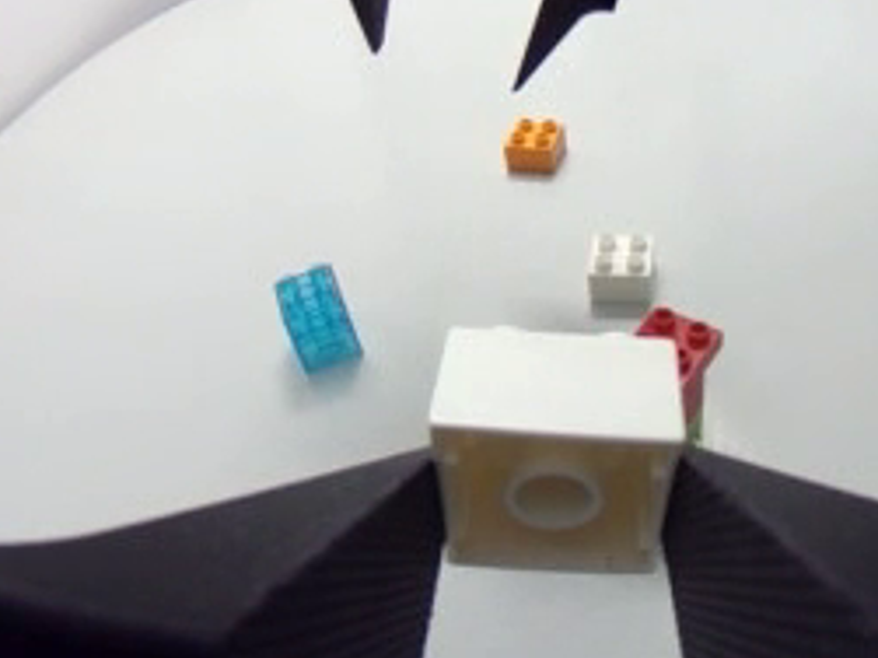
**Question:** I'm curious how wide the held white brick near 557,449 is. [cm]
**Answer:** Maybe 3.0 cm.

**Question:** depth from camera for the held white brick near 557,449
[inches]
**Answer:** 3.7 in, roughly.

